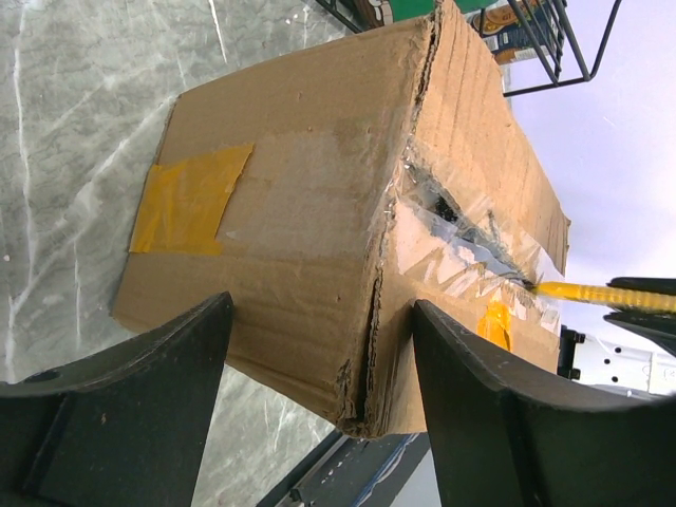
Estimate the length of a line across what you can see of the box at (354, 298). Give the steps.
Actual span ~ 17.2 cm
Edge pixels: (249, 67), (415, 432)
Apparent span = sqrt((415 - 249)**2 + (432 - 67)**2) = 401 px
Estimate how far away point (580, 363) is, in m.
0.52
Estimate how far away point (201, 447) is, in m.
0.12
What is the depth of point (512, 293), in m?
0.22
